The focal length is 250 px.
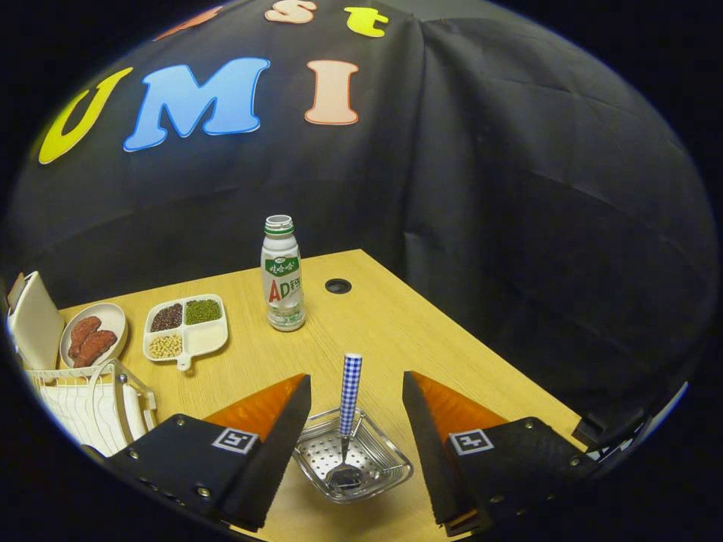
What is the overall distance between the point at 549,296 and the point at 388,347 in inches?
20.79

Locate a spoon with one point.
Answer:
(349, 399)

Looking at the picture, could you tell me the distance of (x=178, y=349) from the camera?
27.2cm

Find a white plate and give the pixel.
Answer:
(130, 412)

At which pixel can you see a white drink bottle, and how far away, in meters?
[282,275], 0.311 meters

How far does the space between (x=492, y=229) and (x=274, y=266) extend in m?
0.640

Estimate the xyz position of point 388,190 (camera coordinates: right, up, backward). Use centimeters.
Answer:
(9.2, 32.0, -81.2)

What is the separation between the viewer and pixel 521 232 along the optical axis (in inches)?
23.20

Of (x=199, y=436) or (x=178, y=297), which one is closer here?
(x=199, y=436)

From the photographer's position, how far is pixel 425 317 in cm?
43.1

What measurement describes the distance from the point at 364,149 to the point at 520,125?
49.7 cm

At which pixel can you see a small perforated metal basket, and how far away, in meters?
(387, 459), 0.175 meters

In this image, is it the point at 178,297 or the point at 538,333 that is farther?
the point at 538,333

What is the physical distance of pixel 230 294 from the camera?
17.32 inches

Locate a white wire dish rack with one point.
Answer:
(101, 373)

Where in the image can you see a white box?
(35, 320)

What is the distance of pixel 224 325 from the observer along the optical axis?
33.9 centimetres

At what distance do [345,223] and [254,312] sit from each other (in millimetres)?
476

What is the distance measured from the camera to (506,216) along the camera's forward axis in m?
0.615

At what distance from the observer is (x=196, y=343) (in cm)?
29.5

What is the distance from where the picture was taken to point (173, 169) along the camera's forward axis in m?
0.414

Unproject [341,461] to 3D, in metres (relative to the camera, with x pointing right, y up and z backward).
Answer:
(-0.020, -0.214, -0.170)

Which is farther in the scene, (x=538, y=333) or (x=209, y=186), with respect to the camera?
(x=538, y=333)
